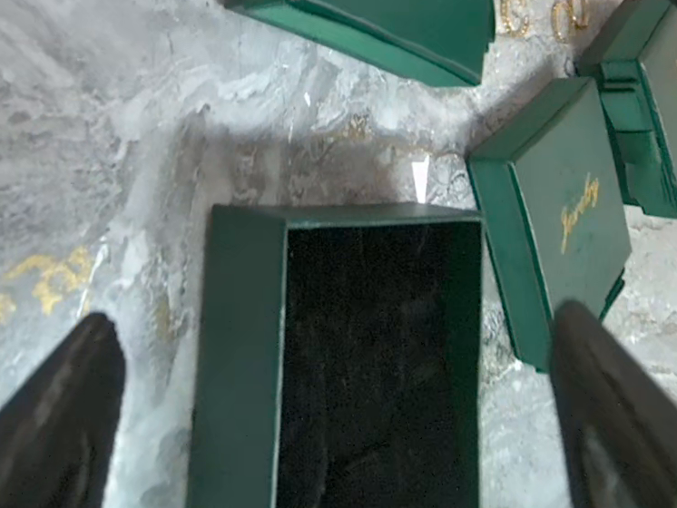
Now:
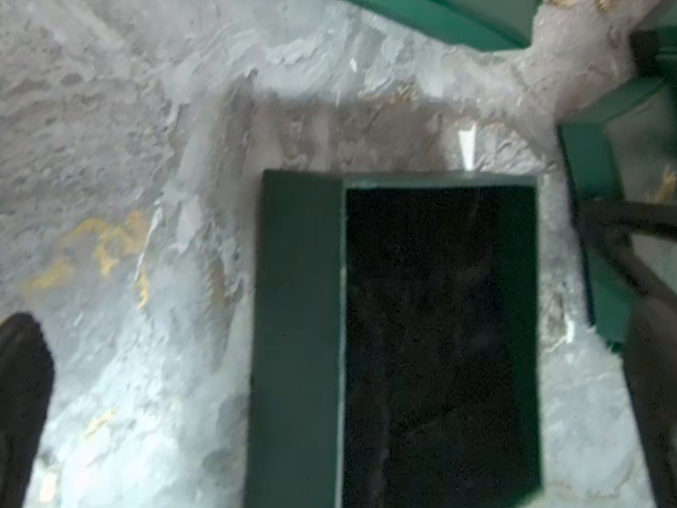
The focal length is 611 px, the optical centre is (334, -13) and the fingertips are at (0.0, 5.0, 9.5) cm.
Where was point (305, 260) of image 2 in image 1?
[247, 298]
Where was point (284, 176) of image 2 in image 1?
[232, 211]
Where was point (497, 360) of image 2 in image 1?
[439, 392]
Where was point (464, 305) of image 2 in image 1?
[408, 337]
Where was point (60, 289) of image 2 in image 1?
[0, 327]
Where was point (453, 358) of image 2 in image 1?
[395, 391]
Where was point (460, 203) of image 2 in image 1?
[407, 238]
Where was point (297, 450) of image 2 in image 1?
[234, 487]
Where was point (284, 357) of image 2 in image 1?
[225, 393]
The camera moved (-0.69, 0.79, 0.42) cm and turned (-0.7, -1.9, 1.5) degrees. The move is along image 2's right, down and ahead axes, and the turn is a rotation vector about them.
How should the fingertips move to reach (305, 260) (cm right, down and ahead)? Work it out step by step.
In image 1: (247, 298)
Lens distortion: small
With the camera's turn undone = (247, 298) rotated by (0.7, 1.9, -1.5) degrees = (276, 289)
Disparity in x = 276 − 305 = -29 px
Pixels from centre = 276 − 334 = -58 px
Depth = (focal length × move right − pixels from centre × move ahead) ÷ disparity = (611 × (-0.69) − (-58) × 0.42) ÷ (-29) = (-421.59 − (-24.36)) ÷ (-29) = -397.23 ÷ (-29) = 13.7 cm
Right of the camera ≈ -0.7 cm
Down from the camera ≈ 5.7 cm
From the fingertips = (right, down, depth) − fingertips = (-0.7, 5.7, 13.7) − (0.0, 5.0, 9.5) = (-0.7, 0.7, 4.2) cm
If I closed now, would that point be between the fingertips? no
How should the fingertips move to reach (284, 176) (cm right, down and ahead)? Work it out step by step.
In image 1: (232, 211)
Lens distortion: small, but non-square pixels can throw off triangulation
Estimated depth ≈ 15.0 cm
Right of the camera ≈ -1.2 cm
Down from the camera ≈ 4.3 cm
From the fingertips = (right, down, depth) − fingertips = (-1.2, 4.3, 15.0) − (0.0, 5.0, 9.5) = (-1.2, -0.7, 5.5) cm
If I closed now, would that point be between the fingertips? no
